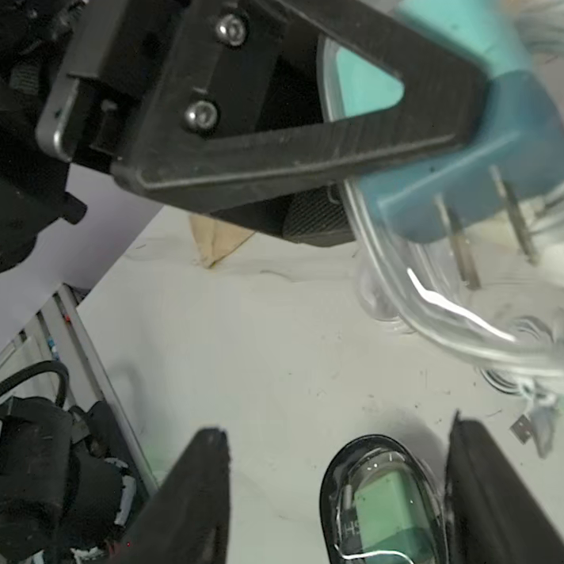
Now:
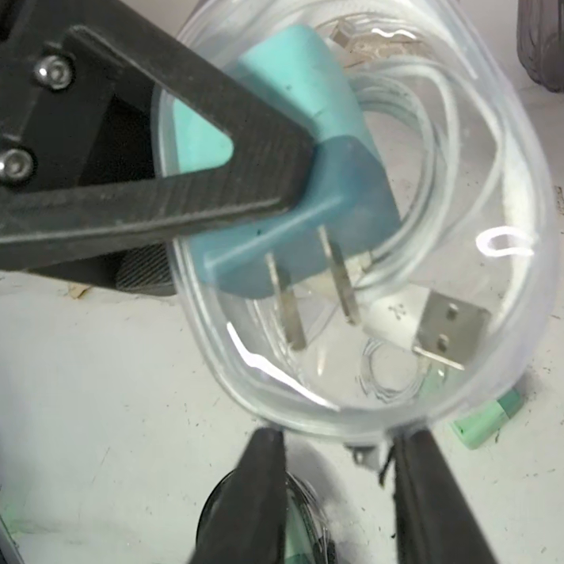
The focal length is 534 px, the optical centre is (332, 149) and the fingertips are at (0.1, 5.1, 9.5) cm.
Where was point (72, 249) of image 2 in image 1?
[255, 190]
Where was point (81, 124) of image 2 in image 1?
[254, 80]
